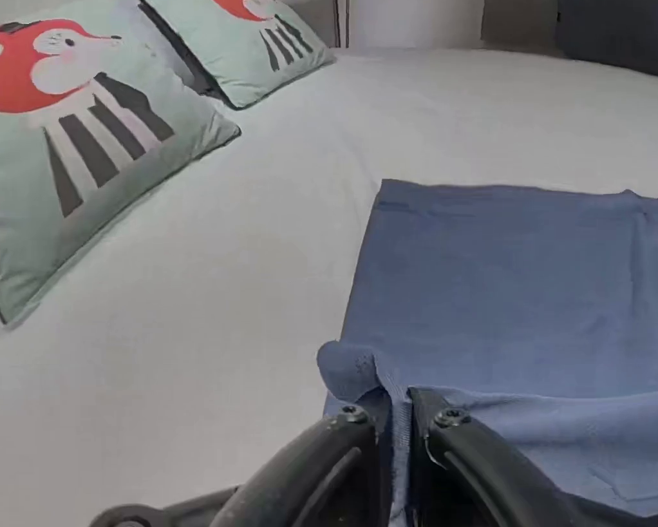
I'd like to know which is nearer the camera: the surface at x=387, y=14 or the surface at x=255, y=151. Tell me briefly.
Answer: Should be the surface at x=255, y=151.
What distance is the surface at x=131, y=204 from the camera at? Roughly is fine. Tell me briefly.
Answer: About 421 millimeters from the camera.
What's the depth to the surface at x=325, y=265? Roughly is fine. Tell me briefly.
Answer: 290 millimeters.
How far is the surface at x=613, y=33 from me, looking through this camera? Roughly is fine. Tell me briefly.
Answer: Roughly 1641 millimeters.
Which object has the greater depth, the surface at x=100, y=149 or the surface at x=434, y=29? Tell me briefly.
Answer: Probably the surface at x=434, y=29.
In the actual world, the surface at x=613, y=33 is how far from the surface at x=131, y=204? Roughly is fine. Tell me briefly.
Answer: ~2906 millimeters
